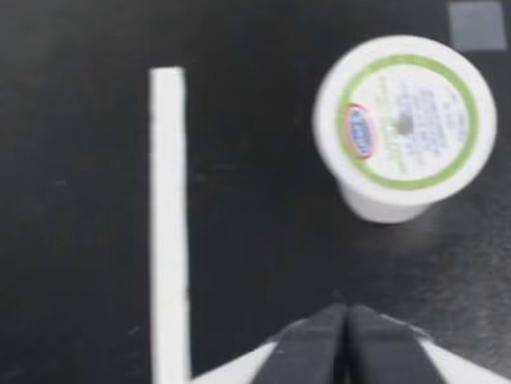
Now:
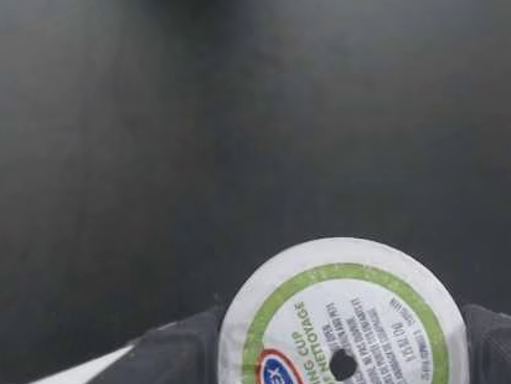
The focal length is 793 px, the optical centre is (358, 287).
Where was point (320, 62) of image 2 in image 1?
out of view
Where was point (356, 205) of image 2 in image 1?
out of view
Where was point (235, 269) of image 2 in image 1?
out of view
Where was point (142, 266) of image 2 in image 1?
out of view
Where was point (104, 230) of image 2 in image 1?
out of view
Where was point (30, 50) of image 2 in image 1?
out of view
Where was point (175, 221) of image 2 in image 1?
out of view
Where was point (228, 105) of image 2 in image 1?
out of view
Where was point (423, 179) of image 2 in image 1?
out of view
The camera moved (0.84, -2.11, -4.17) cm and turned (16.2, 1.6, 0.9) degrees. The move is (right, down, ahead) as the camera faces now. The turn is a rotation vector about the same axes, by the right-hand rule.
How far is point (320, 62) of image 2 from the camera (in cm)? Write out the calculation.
Same point in image 1: out of view, so can't triangulate
Estimated depth: about 37.2 cm
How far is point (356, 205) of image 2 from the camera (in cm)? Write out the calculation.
Same point in image 1: out of view, so can't triangulate
Estimated depth: about 33.7 cm
